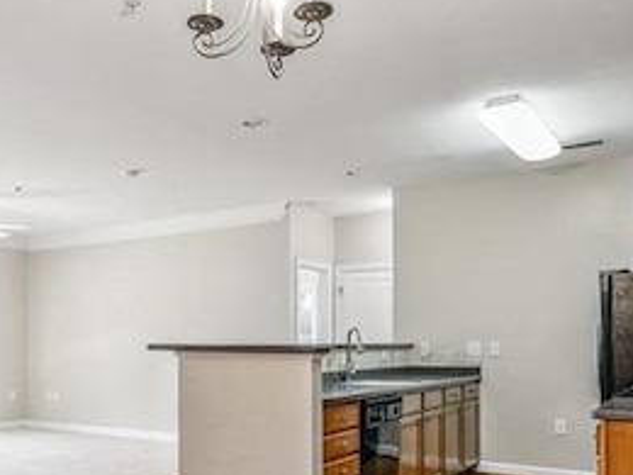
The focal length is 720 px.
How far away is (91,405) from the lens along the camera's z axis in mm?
8327

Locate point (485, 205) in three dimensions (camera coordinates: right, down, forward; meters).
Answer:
(1.30, -0.21, 6.47)

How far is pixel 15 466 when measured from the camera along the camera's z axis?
577 centimetres

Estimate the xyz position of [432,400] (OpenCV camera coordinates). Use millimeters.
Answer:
(756, 1127, 5120)

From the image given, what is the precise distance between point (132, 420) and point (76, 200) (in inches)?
109

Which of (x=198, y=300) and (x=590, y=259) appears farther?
(x=198, y=300)

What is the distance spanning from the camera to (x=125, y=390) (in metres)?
8.15

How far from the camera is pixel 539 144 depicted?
5.16 m

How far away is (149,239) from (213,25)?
6514 millimetres

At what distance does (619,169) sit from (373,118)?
225 cm

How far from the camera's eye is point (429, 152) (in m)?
5.67

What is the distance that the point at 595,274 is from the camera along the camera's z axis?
19.8ft

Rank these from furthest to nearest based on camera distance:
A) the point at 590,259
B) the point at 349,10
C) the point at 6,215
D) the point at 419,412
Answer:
the point at 6,215
the point at 590,259
the point at 419,412
the point at 349,10

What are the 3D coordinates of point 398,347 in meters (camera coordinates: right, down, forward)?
(0.64, 0.93, 6.23)

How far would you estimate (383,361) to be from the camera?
6.12 metres

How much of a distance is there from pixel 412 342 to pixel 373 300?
1618mm

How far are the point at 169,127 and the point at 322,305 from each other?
12.6 ft

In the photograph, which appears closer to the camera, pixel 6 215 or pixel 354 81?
pixel 354 81

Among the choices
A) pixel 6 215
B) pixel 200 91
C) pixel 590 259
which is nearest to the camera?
pixel 200 91

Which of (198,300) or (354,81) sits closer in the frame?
(354,81)

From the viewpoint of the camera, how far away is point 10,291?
877 cm

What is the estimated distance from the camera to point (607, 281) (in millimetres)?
5233

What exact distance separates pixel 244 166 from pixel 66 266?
3947 millimetres
